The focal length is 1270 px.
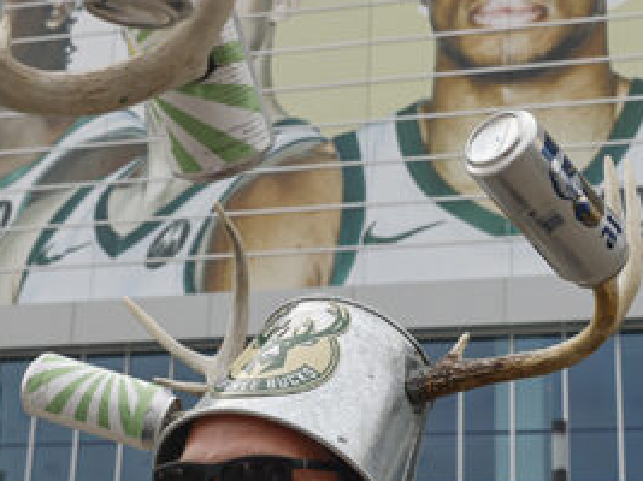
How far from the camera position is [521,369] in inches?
128

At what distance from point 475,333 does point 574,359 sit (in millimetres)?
18048

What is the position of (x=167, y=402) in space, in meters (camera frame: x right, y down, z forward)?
(-0.45, 0.47, 3.74)

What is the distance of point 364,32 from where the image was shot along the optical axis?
82.6 feet

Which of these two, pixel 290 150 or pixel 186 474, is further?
pixel 290 150

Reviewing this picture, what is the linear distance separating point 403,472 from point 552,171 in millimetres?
962

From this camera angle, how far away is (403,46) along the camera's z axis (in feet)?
81.2

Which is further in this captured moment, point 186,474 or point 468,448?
point 468,448

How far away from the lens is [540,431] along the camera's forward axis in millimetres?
20913

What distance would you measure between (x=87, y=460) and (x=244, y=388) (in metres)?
20.7

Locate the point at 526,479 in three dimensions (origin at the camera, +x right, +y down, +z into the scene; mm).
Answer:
(3368, 3920, 20773)

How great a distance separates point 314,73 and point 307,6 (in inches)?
61.7

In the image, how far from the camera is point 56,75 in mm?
1582

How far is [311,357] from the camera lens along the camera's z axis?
313 centimetres

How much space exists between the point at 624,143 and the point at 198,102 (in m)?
21.5

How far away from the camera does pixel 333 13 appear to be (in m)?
25.6

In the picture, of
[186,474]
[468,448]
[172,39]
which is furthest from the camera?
[468,448]

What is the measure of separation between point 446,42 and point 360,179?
10.6 feet

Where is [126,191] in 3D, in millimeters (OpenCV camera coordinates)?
(-3862, -994, 25337)

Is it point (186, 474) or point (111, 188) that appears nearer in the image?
point (186, 474)

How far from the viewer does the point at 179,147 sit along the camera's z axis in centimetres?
220

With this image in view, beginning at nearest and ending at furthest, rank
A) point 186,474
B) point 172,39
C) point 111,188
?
1. point 172,39
2. point 186,474
3. point 111,188

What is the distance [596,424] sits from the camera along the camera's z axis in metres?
21.1
